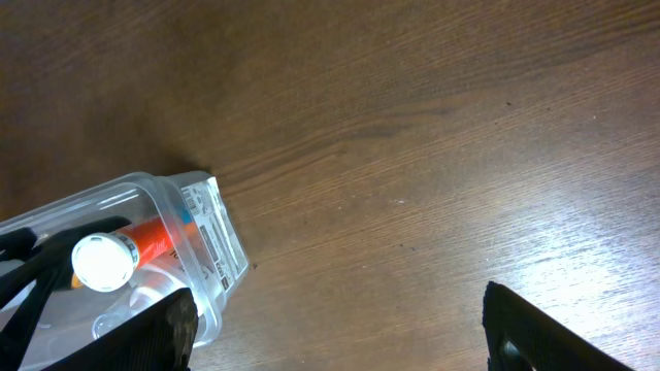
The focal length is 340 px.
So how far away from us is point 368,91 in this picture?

28.6 cm.

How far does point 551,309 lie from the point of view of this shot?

29.8 cm.

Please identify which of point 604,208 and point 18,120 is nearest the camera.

Point 604,208.

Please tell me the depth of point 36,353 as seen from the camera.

39.5 cm.

